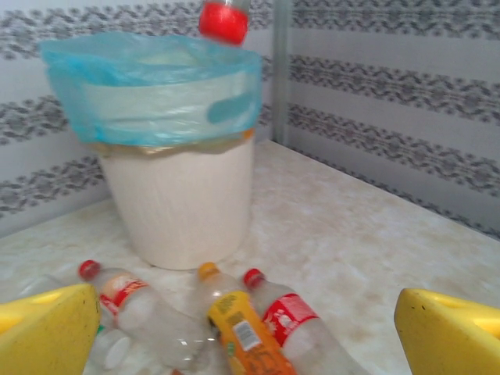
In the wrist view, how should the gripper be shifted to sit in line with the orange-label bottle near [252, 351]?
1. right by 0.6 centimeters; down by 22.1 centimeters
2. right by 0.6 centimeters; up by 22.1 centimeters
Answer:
1.
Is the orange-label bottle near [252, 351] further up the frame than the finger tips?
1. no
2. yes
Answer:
1.
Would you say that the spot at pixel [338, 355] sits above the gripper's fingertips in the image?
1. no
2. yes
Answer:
1.
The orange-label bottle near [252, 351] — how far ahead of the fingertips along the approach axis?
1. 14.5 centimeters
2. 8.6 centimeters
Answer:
1.
